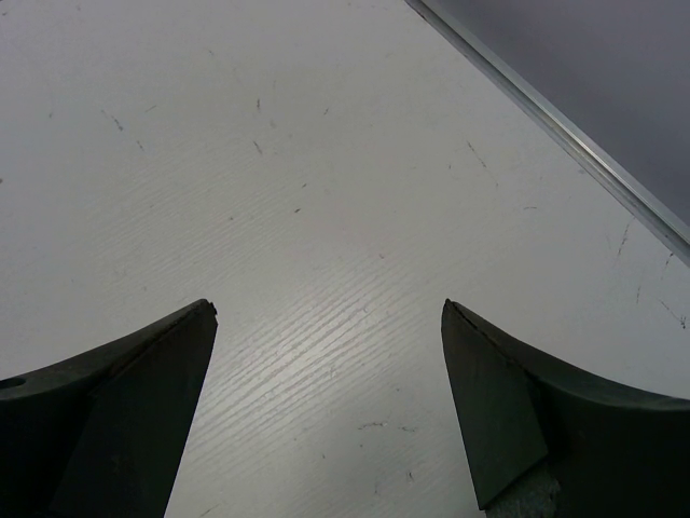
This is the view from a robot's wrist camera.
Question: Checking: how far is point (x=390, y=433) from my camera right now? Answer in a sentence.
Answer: The z-distance from the camera to point (x=390, y=433) is 26.3 cm.

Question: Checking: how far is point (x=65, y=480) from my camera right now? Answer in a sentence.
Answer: The z-distance from the camera to point (x=65, y=480) is 7.1 cm.

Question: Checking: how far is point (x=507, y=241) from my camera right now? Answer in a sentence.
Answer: The z-distance from the camera to point (x=507, y=241) is 29.6 cm.

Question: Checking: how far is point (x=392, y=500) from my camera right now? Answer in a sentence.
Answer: The z-distance from the camera to point (x=392, y=500) is 25.0 cm.

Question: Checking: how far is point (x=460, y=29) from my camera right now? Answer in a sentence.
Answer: The z-distance from the camera to point (x=460, y=29) is 38.5 cm.

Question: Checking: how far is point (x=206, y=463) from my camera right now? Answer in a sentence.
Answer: The z-distance from the camera to point (x=206, y=463) is 26.8 cm.

